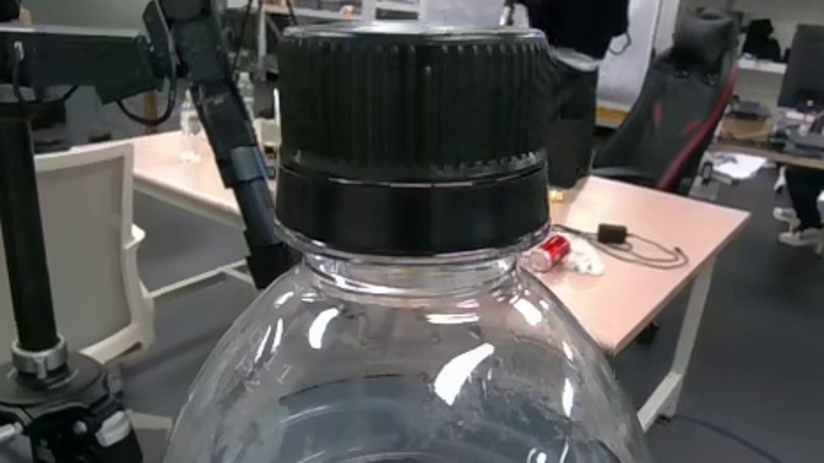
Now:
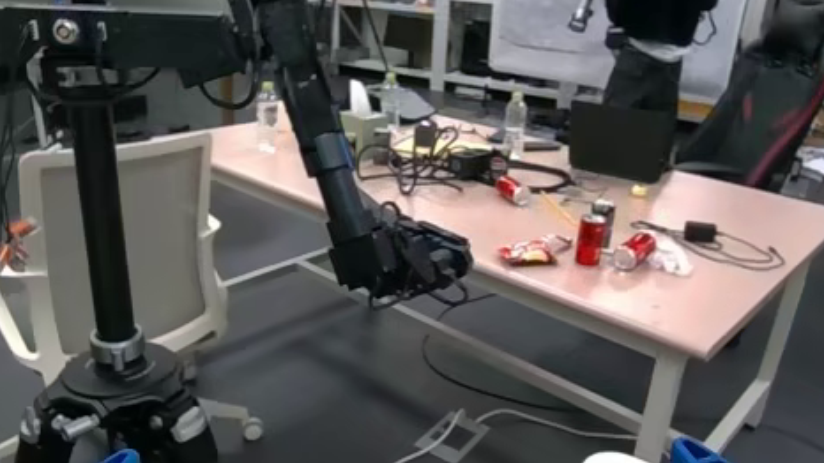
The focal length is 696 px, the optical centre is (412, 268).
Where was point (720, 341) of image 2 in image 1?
[628, 336]
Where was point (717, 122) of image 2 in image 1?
[629, 129]
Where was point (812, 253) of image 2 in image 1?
[713, 252]
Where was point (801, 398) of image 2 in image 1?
[712, 389]
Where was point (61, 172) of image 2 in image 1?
out of view
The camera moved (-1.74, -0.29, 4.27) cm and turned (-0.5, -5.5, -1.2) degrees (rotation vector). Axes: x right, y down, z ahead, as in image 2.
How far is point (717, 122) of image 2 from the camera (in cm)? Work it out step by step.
Match in image 1: (629, 129)
Lens distortion: small
With the camera's turn undone = (629, 129) rotated by (0.5, 5.5, 1.2) degrees = (708, 123)
Disparity in x = 708 - 717 = -9 px, too small to triangulate
Depth by eye ≈ 273.9 cm
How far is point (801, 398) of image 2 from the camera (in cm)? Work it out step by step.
Match in image 1: (712, 389)
Lens distortion: small
With the camera's turn undone = (712, 389) rotated by (0.5, 5.5, 1.2) degrees = (792, 396)
Disparity in x = 792 - 801 = -9 px, too small to triangulate
Depth by eye ≈ 240.7 cm
